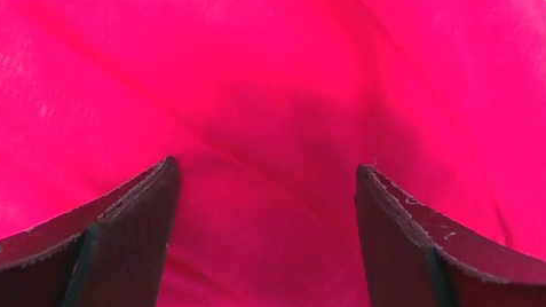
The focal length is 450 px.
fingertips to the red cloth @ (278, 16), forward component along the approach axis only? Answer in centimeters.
4.6
